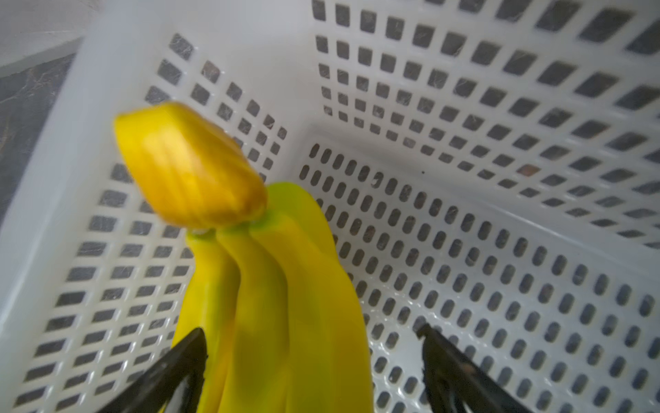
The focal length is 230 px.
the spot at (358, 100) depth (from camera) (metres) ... 0.115
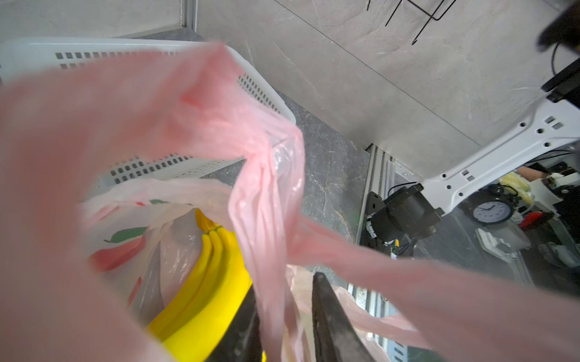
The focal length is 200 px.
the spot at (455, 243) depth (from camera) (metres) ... 0.575
